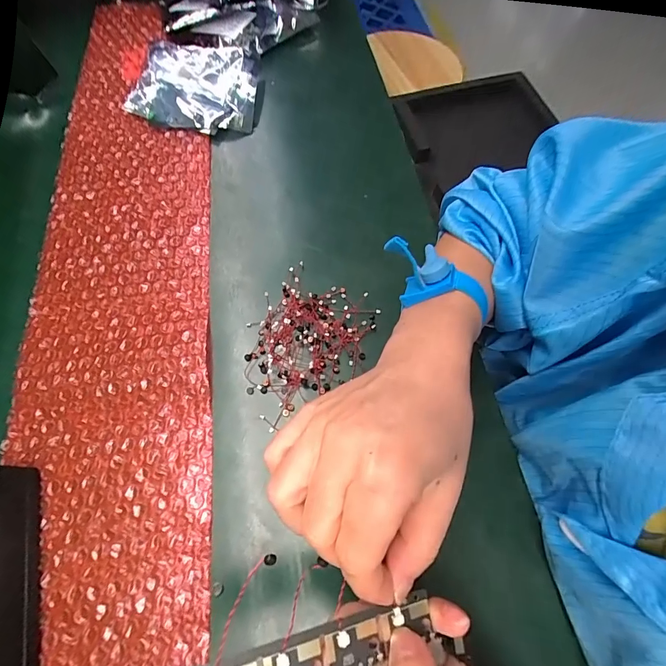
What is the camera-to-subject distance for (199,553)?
0.23 meters

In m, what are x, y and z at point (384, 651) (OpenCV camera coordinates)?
(0.019, 0.120, 0.138)

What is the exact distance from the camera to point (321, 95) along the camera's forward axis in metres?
0.46

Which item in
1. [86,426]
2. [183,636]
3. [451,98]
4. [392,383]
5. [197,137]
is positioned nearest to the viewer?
[392,383]

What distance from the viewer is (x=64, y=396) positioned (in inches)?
10.20

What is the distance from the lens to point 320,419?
14.7 cm

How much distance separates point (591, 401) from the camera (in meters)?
0.19

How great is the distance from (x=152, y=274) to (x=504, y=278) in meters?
0.26

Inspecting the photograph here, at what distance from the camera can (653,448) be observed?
139 mm

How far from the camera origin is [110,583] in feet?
0.71

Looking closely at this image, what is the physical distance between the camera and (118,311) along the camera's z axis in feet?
0.94

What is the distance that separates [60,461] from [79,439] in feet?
0.06

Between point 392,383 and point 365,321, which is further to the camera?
point 365,321

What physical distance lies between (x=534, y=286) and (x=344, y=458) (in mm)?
146

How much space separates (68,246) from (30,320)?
6.9 cm

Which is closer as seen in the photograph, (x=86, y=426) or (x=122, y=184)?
(x=86, y=426)

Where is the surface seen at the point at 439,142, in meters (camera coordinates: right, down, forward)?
(0.201, -0.360, 0.694)

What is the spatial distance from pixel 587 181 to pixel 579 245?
0.117 ft

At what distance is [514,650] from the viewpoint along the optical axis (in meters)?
0.22

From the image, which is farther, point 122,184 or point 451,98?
point 451,98

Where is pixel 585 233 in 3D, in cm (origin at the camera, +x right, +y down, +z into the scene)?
(11.8, -4.7, 17.1)

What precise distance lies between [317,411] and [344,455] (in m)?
0.03

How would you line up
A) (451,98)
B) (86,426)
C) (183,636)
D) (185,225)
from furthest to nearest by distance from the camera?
(451,98) > (185,225) > (86,426) > (183,636)
